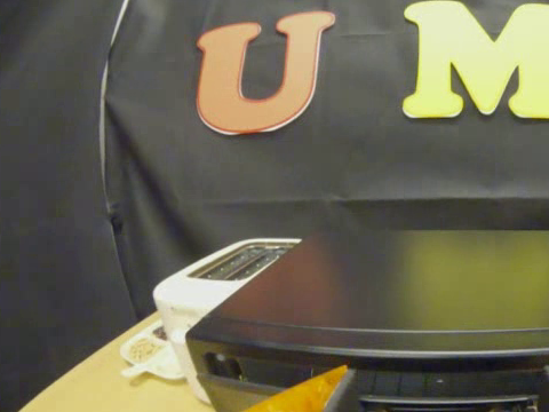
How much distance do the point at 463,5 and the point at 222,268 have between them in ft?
2.38

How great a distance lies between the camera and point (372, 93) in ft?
2.22

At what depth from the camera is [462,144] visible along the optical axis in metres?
0.61

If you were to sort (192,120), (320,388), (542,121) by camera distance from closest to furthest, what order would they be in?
1. (320,388)
2. (542,121)
3. (192,120)

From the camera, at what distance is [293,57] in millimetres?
741

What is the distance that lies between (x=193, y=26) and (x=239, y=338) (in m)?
0.90

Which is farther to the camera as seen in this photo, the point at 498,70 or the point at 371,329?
the point at 498,70

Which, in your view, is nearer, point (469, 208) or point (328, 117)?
point (469, 208)

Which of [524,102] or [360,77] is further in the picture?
[360,77]

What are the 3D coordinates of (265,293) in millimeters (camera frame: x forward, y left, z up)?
(237, 8, -62)

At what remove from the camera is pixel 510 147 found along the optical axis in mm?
569

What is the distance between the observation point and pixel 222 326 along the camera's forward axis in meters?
0.20

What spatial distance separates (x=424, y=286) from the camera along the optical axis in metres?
0.21

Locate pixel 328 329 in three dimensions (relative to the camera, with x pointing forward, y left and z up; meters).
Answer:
(0.180, -0.024, -0.070)

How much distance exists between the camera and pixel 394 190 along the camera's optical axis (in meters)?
0.65

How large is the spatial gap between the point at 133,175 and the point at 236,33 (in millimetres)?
426

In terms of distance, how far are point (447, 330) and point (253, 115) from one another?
68.1 centimetres

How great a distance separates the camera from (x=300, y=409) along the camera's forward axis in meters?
0.11

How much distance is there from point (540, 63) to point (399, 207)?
1.438 ft

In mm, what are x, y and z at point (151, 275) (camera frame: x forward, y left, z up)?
(858, 309, -169)

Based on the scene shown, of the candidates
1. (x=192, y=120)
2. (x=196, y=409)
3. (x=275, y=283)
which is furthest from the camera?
(x=192, y=120)

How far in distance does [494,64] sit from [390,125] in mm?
251

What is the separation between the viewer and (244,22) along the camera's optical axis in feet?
2.60
